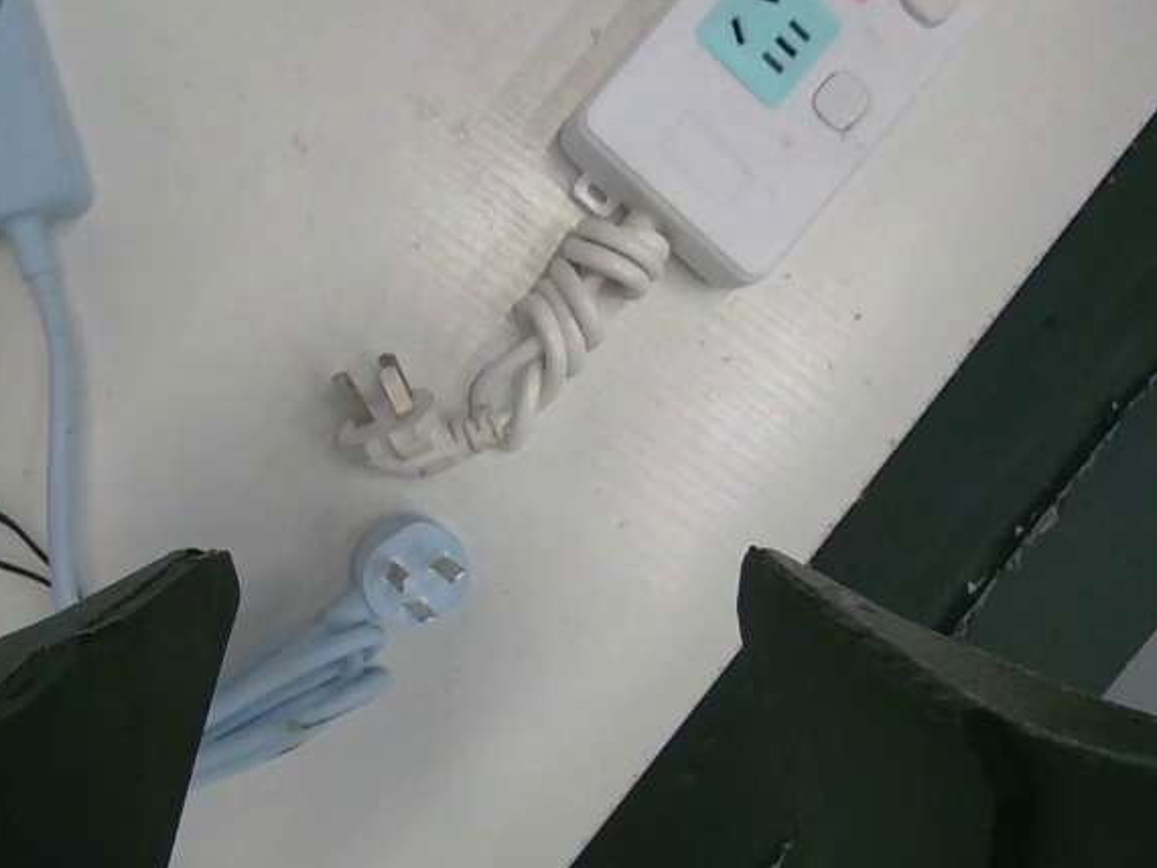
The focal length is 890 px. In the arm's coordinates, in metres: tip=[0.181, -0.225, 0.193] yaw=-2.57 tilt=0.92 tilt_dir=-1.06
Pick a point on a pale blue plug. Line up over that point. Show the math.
Pale blue plug: at (415, 568)
Where the gripper would land: (456, 533)
Error right in the picture ≈ -0.013 m
Error up in the picture ≈ -0.011 m
Picture right, in the arm's axes = (cos(yaw), sin(yaw)) = (cos(-2.57), sin(-2.57)) = (-0.841, -0.541)
Picture up, in the arm's axes = (-sin(yaw), cos(yaw)) = (0.541, -0.841)
Move = error right × picture right + error up × picture up = -0.013 × (-0.841, -0.541) + (-0.011) × (0.541, -0.841) = (0.005, 0.016) m
Goal = tip + move = (0.181, -0.225) + (0.005, 0.016) = (0.186, -0.209) m
Distance to move = √(0.005² + 0.016²) = 0.017 m
Lined up before the move (within 0.02 m)? 0.017 < 0.02, so yes
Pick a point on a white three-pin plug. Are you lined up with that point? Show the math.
White three-pin plug: at (384, 420)
Where the gripper would land: (456, 533)
Error right in the picture ≈ -0.022 m
Error up in the picture ≈ 0.036 m
Picture right, in the arm's axes = (cos(yaw), sin(yaw)) = (cos(-2.57), sin(-2.57)) = (-0.841, -0.541)
Picture up, in the arm's axes = (-sin(yaw), cos(yaw)) = (0.541, -0.841)
Move = error right × picture right + error up × picture up = -0.022 × (-0.841, -0.541) + 0.036 × (0.541, -0.841) = (0.038, -0.018) m
Goal = tip + move = (0.181, -0.225) + (0.038, -0.018) = (0.219, -0.243) m
Distance to move = √(0.038² + (-0.018)²) = 0.042 m
Lined up (within 0.02 m)? 0.042 ≥ 0.02, so no
